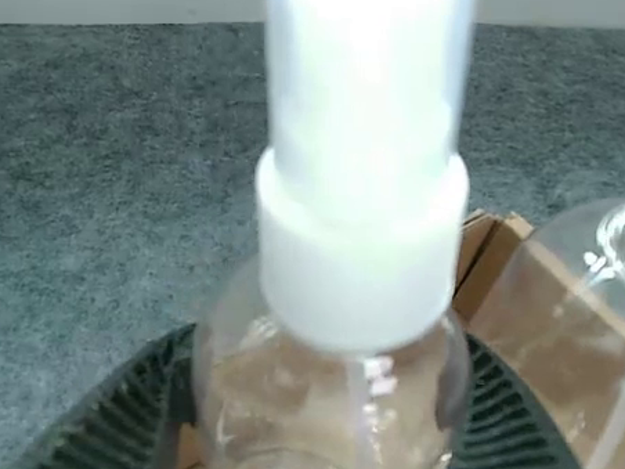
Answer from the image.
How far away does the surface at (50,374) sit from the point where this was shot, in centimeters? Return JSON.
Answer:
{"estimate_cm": 17.4}
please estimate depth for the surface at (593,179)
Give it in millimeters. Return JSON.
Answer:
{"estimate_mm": 257}
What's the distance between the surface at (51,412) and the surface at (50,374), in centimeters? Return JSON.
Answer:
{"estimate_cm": 1.1}
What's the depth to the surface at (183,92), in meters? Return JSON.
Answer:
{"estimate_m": 0.252}
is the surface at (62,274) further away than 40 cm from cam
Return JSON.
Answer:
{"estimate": false}
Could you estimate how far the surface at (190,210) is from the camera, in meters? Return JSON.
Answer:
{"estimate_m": 0.217}
